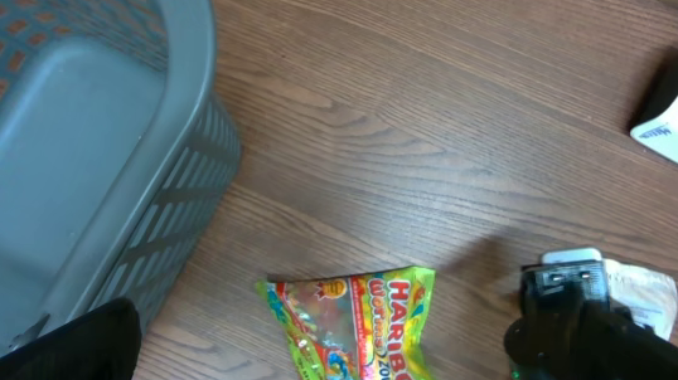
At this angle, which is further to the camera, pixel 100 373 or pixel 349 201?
pixel 349 201

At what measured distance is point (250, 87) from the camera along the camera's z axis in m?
0.443

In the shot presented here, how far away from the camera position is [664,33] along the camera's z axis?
0.439 m

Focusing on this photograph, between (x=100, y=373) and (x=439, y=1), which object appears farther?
(x=439, y=1)

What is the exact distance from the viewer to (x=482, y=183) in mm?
436

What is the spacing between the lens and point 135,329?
9.7 centimetres

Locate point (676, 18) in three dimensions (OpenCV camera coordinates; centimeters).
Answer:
(38.0, -19.4, 43.9)

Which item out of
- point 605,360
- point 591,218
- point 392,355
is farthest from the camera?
point 591,218

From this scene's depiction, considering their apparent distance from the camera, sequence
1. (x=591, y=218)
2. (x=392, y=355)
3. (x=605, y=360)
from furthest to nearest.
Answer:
(x=591, y=218) → (x=392, y=355) → (x=605, y=360)

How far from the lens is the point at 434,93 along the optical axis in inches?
17.33

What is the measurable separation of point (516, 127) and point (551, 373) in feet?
0.948

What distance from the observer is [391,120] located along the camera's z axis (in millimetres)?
440

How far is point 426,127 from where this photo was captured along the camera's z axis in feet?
1.440

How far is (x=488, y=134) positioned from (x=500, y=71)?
7.2 centimetres

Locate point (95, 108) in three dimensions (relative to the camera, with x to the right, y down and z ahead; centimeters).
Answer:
(-26.1, -8.7, 44.1)

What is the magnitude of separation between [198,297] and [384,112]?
278mm

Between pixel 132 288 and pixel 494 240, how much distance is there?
34.3 centimetres

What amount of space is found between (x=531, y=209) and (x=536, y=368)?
0.246 m

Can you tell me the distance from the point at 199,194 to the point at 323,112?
179 millimetres

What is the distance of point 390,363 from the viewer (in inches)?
15.21

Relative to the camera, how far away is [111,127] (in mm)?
440

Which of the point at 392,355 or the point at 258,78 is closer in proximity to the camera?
the point at 392,355

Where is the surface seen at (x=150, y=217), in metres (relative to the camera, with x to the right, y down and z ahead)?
(-0.102, 0.014, 0.224)
